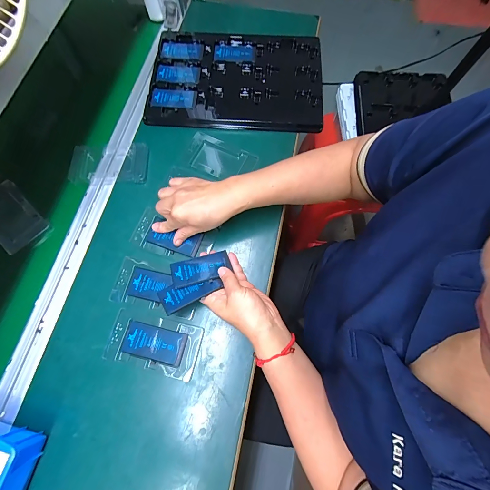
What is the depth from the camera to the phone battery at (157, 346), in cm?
38.8
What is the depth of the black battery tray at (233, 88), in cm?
54.1
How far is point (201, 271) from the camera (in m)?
0.395
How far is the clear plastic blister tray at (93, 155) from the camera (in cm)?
48.8
